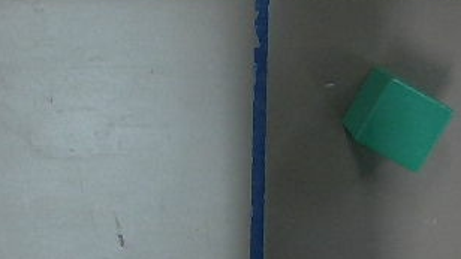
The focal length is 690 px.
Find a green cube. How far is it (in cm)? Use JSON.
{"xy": [392, 117], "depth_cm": 45.4}
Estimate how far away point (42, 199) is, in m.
0.517
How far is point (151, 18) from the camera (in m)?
0.494
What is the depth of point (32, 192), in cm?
51.6
